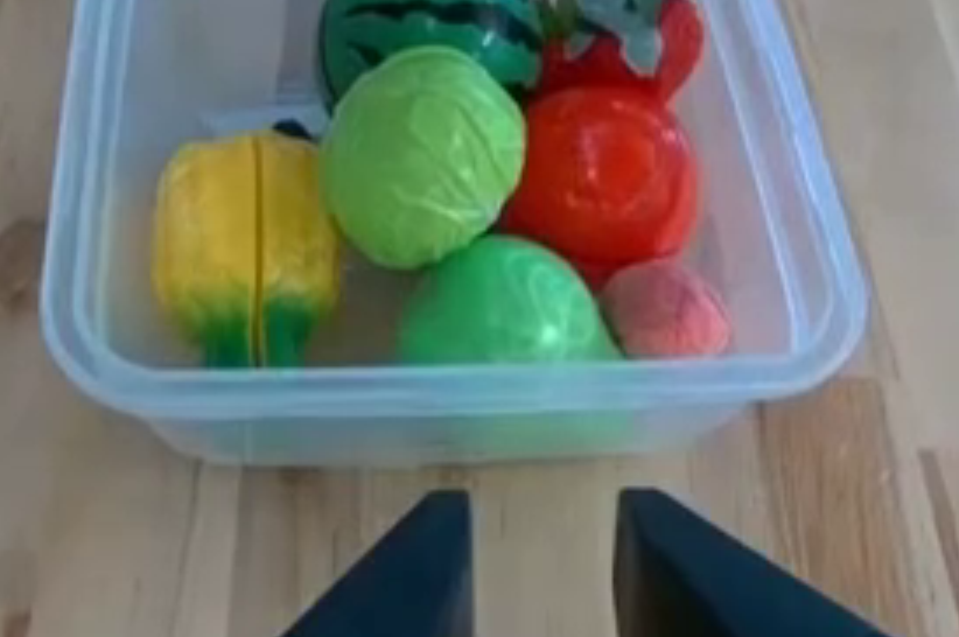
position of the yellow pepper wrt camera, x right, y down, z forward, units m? [-0.047, -0.027, 0.268]
